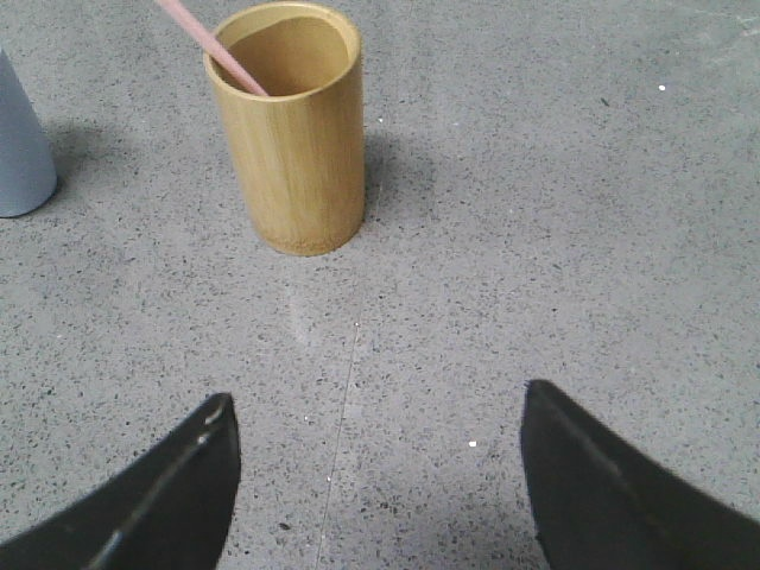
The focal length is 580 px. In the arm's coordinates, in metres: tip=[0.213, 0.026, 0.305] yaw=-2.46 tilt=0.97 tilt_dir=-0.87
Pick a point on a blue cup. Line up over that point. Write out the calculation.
Blue cup: pixel (27, 171)
Where the gripper would land: below the picture
Error right in the picture: about -0.231 m
Error up in the picture: about 0.231 m
Picture right, in the arm's axes = (cos(yaw), sin(yaw)) = (cos(-2.46), sin(-2.46)) = (-0.777, -0.630)
Picture up, in the arm's axes = (-sin(yaw), cos(yaw)) = (0.630, -0.777)
Move = error right * picture right + error up * picture up = -0.231 * (-0.777, -0.630) + 0.231 * (0.630, -0.777) = (0.325, -0.034) m
Goal = tip + move = (0.213, 0.026) + (0.325, -0.034) = (0.538, -0.008) m
Distance to move = sqrt(0.325^2 + (-0.034)^2) = 0.327 m
Lined up already (within 0.02 m)? 0.327 >= 0.02, so no
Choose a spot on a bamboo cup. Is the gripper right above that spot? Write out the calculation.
Bamboo cup: pixel (297, 139)
Where the gripper would land: below the picture
Error right in the picture: about -0.046 m
Error up in the picture: about 0.188 m
Picture right, in the arm's axes = (cos(yaw), sin(yaw)) = (cos(-2.46), sin(-2.46)) = (-0.777, -0.630)
Picture up, in the arm's axes = (-sin(yaw), cos(yaw)) = (0.630, -0.777)
Move = error right * picture right + error up * picture up = -0.046 * (-0.777, -0.630) + 0.188 * (0.630, -0.777) = (0.154, -0.117) m
Goal = tip + move = (0.213, 0.026) + (0.154, -0.117) = (0.367, -0.091) m
Distance to move = sqrt(0.154^2 + (-0.117)^2) = 0.193 m
Lined up (within 0.02 m)? 0.193 >= 0.02, so no
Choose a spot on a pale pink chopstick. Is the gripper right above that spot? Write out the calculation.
Pale pink chopstick: pixel (194, 29)
Where the gripper would land: below the picture
Error right in the picture: about -0.089 m
Error up in the picture: about 0.217 m
Picture right, in the arm's axes = (cos(yaw), sin(yaw)) = (cos(-2.46), sin(-2.46)) = (-0.777, -0.630)
Picture up, in the arm's axes = (-sin(yaw), cos(yaw)) = (0.630, -0.777)
Move = error right * picture right + error up * picture up = -0.089 * (-0.777, -0.630) + 0.217 * (0.630, -0.777) = (0.206, -0.113) m
Goal = tip + move = (0.213, 0.026) + (0.206, -0.113) = (0.419, -0.087) m
Distance to move = sqrt(0.206^2 + (-0.113)^2) = 0.235 m
Lined up (within 0.02 m)? 0.235 >= 0.02, so no
